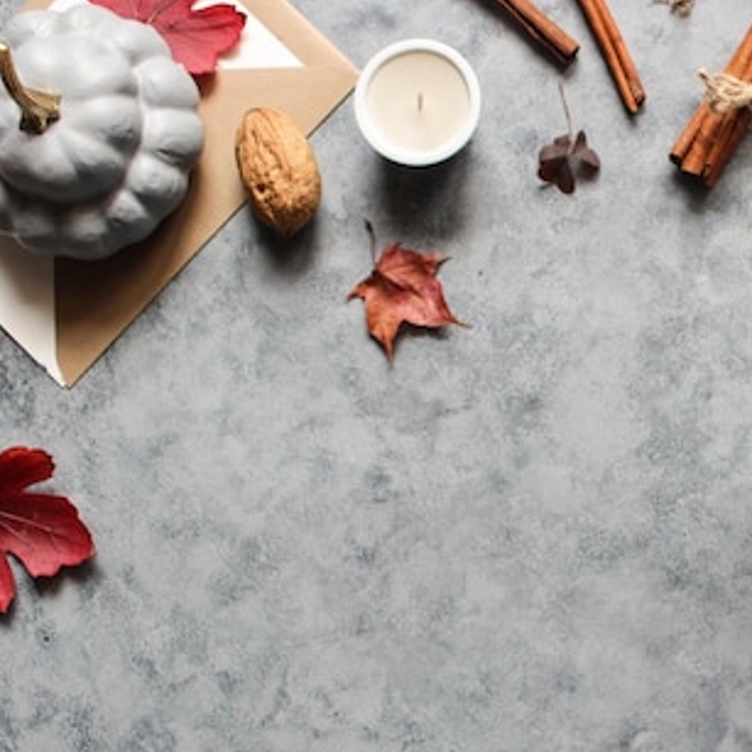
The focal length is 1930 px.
Could a parallel gripper set to 4 inches close around the white candle in glass jar? Answer: Yes
Could a parallel gripper set to 1.9 inches close around the walnut? Answer: Yes
How much does the walnut measure along its longest side, in inches? Answer: Around 1.7 inches, longest side.
dist the gray-white decorative pumpkin at [77, 131] to the white candle in glass jar at [417, 101], in inches? Answer: Around 4.3 inches, point to point.
I want to know how far the gray-white decorative pumpkin at [77, 131] is from the camera. Answer in inches. Answer: Approximately 23.8 inches.
